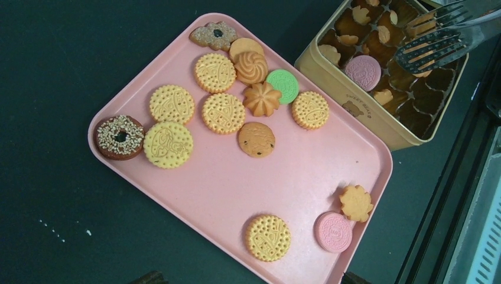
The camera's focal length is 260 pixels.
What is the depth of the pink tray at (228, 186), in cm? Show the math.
Actual span ≈ 30.7 cm
Opposite edges: (141, 71), (362, 234)
Span in the image = √((362 - 141)² + (234 - 71)²) = 275 px
Depth = focal length · actual span / span in the image = 260 · 30.7 / 275 = 29.0 cm
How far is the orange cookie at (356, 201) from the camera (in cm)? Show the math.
Actual span ≈ 4.1 cm
Opposite edges: (356, 185), (356, 220)
Span in the image = 220 - 185 = 35 px
Depth = focal length · actual span / span in the image = 260 · 4.1 / 35 = 30.5 cm
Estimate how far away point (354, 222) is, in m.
0.308
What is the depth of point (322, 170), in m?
0.313
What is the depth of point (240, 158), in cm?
28.8
